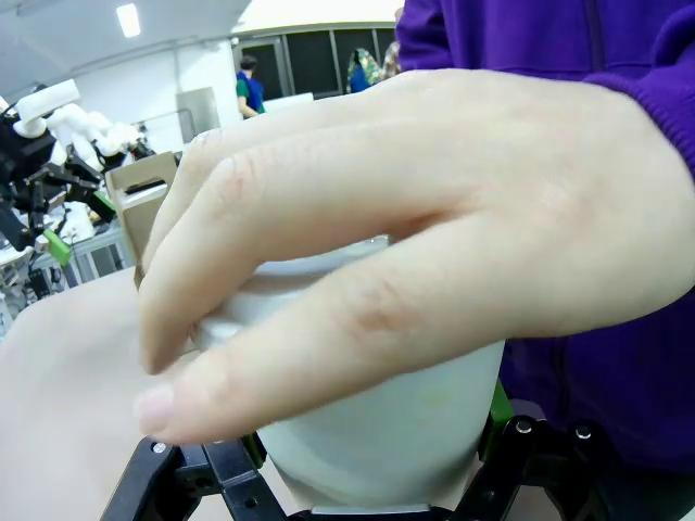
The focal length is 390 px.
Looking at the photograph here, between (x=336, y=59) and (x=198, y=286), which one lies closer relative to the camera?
(x=198, y=286)

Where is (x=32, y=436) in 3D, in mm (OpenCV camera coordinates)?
(-349, 186, 306)

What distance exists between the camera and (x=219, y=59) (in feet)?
17.463

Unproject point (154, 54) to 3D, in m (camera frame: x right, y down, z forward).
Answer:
(-2.914, -3.237, 4.860)

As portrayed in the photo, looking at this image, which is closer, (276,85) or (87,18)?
(87,18)

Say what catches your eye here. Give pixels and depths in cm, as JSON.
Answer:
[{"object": "cup", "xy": [380, 434], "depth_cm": 8.2}]

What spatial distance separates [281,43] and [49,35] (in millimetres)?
3724

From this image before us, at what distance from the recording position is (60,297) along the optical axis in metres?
0.671

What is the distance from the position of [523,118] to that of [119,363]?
0.503 m

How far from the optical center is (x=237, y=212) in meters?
0.070

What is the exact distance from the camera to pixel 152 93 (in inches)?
198.28

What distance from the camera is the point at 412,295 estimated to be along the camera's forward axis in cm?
6.0

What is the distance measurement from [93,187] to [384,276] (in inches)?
18.60

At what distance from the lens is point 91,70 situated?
4475 millimetres

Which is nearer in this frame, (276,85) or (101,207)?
(101,207)

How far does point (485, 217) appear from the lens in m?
0.063

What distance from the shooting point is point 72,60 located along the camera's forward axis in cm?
386.0

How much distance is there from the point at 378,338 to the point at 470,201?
28 mm
